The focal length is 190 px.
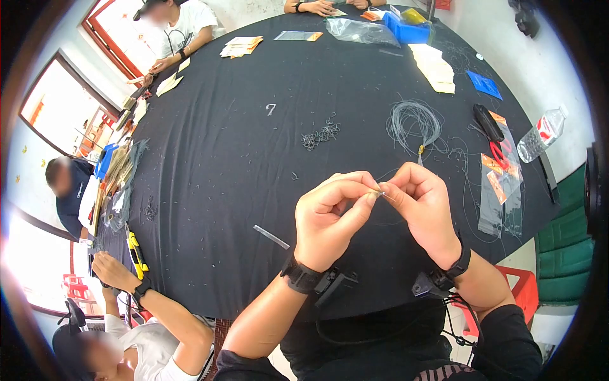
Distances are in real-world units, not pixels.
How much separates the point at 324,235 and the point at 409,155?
24.4 centimetres

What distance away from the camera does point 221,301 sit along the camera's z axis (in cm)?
29.8

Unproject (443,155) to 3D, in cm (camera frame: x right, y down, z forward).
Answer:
(27.9, -7.3, 31.0)

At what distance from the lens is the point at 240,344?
0.692 feet

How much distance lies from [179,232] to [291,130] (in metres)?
0.333

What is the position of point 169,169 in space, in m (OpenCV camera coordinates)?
(-0.364, -0.058, 0.430)

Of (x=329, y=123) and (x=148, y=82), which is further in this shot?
(x=148, y=82)

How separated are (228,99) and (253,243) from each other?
1.290ft

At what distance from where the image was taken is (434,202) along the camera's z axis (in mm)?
182

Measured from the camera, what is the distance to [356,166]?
0.337 metres

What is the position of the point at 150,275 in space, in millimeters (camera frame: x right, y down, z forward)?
(-392, 215, 343)

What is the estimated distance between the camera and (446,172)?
0.972ft

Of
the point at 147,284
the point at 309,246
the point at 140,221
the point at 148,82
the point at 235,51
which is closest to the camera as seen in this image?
the point at 309,246

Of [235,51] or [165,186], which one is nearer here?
[165,186]

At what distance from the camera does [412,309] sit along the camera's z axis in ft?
1.063

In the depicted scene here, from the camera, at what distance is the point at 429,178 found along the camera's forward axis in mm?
192

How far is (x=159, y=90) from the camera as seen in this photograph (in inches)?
24.19

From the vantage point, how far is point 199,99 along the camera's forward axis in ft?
1.661

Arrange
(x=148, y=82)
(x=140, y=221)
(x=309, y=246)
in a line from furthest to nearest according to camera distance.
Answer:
(x=148, y=82), (x=140, y=221), (x=309, y=246)

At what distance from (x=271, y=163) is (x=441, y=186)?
293mm

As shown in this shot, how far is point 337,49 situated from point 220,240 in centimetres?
60.4

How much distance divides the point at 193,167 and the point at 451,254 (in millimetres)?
527

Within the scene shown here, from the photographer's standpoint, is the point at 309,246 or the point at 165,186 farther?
the point at 165,186
